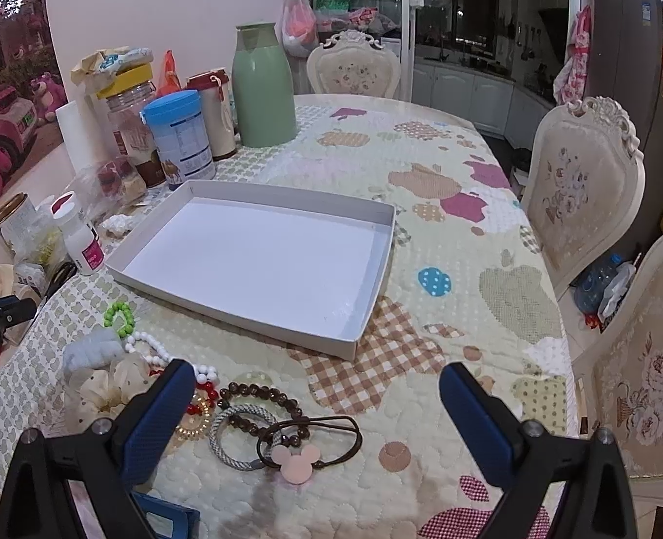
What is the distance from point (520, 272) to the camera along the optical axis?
0.33 m

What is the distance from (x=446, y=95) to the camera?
2664 millimetres

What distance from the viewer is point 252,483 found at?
0.18 metres

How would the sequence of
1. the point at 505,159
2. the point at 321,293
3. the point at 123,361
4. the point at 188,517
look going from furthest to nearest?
1. the point at 505,159
2. the point at 321,293
3. the point at 123,361
4. the point at 188,517

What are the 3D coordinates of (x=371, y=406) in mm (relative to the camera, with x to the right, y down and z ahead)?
(35, 114, 231)

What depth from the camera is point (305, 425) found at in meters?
0.22

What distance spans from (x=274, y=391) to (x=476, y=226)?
35.2 centimetres

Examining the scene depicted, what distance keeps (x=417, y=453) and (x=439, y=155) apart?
55.5cm

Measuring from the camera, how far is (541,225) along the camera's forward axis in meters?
0.74

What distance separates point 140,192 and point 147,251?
0.576 feet

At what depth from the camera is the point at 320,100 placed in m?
0.87

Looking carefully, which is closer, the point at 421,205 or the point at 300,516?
the point at 300,516

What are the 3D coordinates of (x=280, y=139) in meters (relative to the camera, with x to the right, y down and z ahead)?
(-0.108, -0.282, 0.598)

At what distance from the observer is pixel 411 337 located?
0.909 feet

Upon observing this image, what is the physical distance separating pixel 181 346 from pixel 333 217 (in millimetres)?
255

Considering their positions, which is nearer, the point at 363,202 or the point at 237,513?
the point at 237,513

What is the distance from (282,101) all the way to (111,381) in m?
0.58

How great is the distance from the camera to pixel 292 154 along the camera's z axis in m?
0.56

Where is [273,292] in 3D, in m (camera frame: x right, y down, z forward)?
(-0.062, 0.025, 0.315)

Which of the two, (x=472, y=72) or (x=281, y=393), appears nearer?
(x=281, y=393)

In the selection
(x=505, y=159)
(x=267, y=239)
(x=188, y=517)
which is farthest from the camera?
(x=505, y=159)

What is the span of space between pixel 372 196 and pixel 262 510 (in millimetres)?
419

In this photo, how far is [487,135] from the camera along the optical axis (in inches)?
110.44
